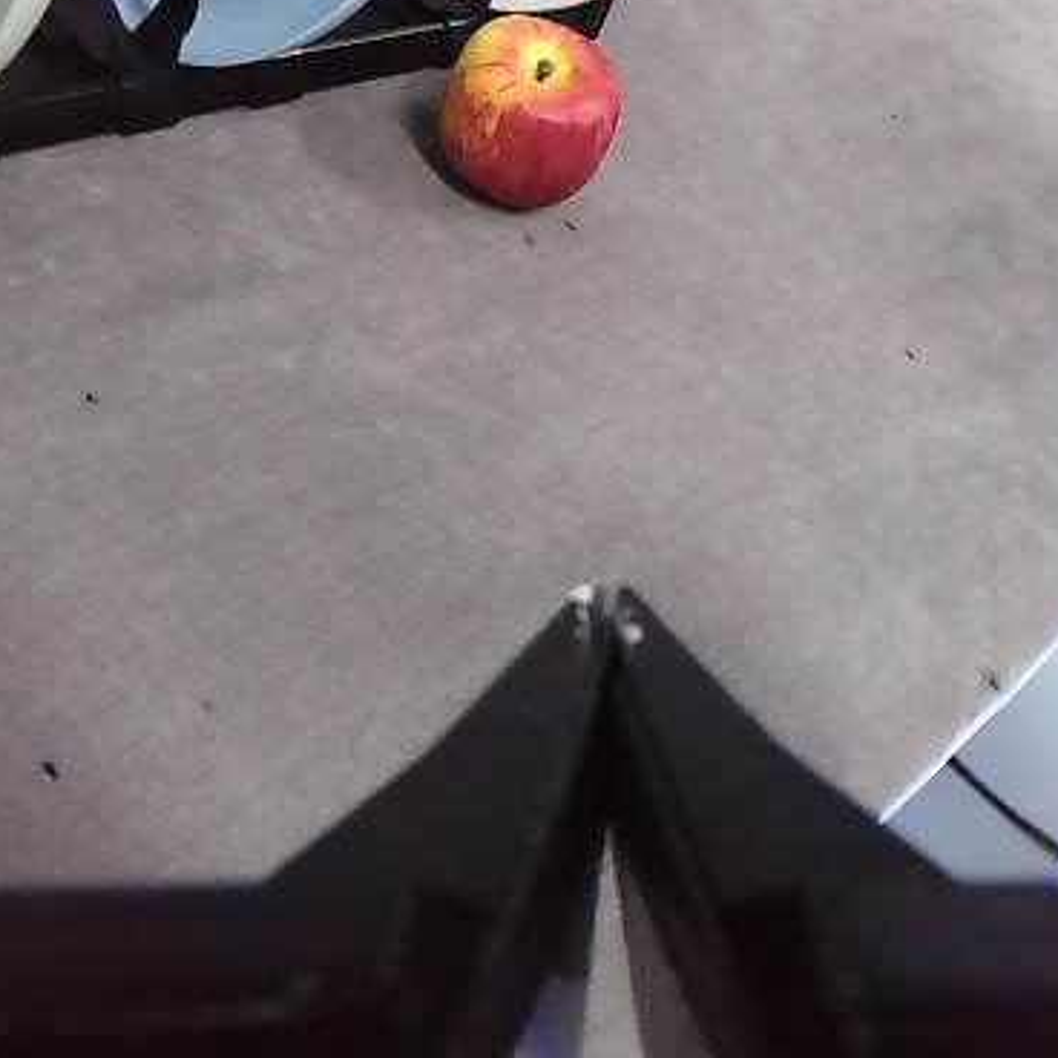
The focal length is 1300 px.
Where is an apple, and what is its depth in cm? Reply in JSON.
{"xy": [536, 93], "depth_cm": 49.9}
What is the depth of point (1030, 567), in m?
0.526
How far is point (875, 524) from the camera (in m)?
0.508
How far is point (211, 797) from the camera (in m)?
0.351
